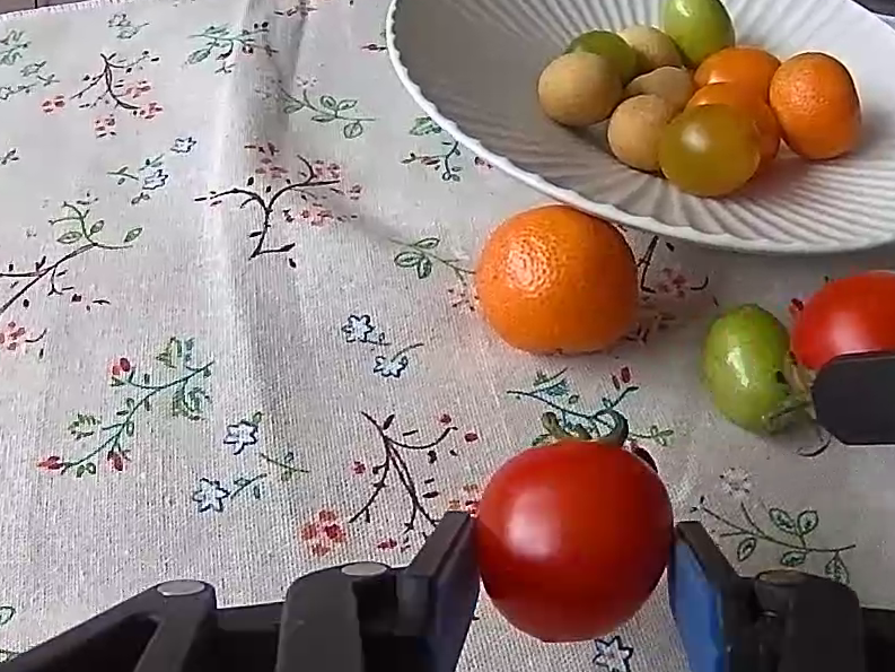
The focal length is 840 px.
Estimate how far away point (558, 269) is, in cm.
20.2
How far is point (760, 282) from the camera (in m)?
0.26
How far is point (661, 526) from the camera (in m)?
0.14
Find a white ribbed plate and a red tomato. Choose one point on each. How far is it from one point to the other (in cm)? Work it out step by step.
White ribbed plate: at (481, 20), depth ≈ 28.5 cm
Red tomato: at (575, 520), depth ≈ 13.4 cm
Gap across the image ≈ 14.7 cm
Depth gap = 28.5 - 13.4 = 15.1 cm
Total distance = sqrt(gap across the image^2 + depth gap^2) = sqrt(14.7^2 + 15.1^2) = 21.1 cm
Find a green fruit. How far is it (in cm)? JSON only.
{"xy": [694, 15], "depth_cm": 29.6}
